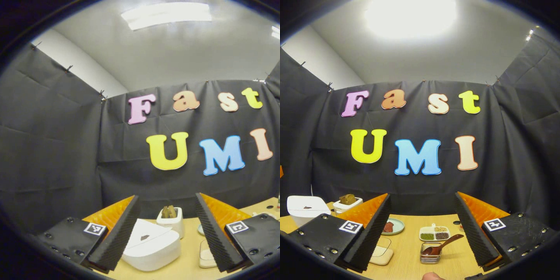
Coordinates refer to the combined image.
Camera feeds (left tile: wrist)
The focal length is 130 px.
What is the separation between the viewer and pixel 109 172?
3.914 feet

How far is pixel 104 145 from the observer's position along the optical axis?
4.393 feet

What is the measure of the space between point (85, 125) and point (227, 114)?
1452 millimetres

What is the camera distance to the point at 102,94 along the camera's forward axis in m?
1.652

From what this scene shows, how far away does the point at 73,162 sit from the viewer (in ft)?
3.293

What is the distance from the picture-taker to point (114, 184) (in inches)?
44.34

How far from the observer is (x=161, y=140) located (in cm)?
109.8

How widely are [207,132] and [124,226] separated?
3.523 feet

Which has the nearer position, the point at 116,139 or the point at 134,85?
the point at 116,139

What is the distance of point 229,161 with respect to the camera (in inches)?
32.21

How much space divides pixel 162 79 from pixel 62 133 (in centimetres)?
290.1

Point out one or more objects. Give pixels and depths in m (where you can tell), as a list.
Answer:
- white rice cooker (152, 245)
- small white toaster (171, 220): 0.520 m
- table (190, 256)

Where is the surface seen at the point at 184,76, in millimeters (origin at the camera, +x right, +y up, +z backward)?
(1055, 1862, -2632)

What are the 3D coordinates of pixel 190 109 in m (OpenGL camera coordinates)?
(0.484, 0.337, -1.095)

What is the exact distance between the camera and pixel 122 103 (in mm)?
1465

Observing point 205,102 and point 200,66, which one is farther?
point 200,66

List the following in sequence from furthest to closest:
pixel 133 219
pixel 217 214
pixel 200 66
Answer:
pixel 200 66 → pixel 133 219 → pixel 217 214

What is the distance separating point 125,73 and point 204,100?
2563 millimetres
